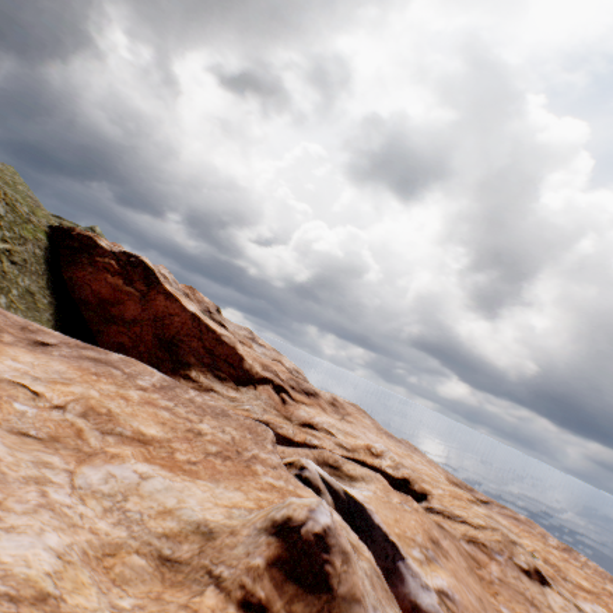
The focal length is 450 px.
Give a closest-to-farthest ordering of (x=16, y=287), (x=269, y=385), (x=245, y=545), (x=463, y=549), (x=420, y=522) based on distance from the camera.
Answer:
(x=245, y=545) < (x=420, y=522) < (x=463, y=549) < (x=16, y=287) < (x=269, y=385)

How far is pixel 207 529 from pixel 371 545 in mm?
10170

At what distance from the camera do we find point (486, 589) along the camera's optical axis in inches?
1061

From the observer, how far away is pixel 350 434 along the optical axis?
45.4 meters

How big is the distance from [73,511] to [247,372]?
31.0 m

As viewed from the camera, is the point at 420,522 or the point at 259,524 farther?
the point at 420,522

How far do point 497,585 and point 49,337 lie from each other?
30.1 meters

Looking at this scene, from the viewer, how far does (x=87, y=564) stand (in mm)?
12175

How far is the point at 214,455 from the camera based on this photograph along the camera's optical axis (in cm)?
2161

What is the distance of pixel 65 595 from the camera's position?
400 inches

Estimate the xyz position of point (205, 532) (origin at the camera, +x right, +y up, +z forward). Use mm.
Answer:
(-3316, -7286, 15108)

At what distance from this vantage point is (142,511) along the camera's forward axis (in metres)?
15.7

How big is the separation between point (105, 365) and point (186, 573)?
15132 mm

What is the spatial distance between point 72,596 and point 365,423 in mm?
45475

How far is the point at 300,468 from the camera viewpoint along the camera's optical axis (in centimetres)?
2312

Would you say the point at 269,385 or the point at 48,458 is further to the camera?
the point at 269,385

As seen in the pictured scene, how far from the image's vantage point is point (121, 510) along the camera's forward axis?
50.4ft

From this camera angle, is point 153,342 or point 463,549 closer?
point 463,549

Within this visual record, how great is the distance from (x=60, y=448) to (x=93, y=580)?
687 cm

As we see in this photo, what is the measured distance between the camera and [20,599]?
9109mm

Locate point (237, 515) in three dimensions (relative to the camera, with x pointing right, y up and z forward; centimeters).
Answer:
(-254, -753, 1684)

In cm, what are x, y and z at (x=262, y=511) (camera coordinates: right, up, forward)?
(-162, -737, 1685)

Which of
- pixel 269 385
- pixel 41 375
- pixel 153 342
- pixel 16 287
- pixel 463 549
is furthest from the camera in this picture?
pixel 269 385
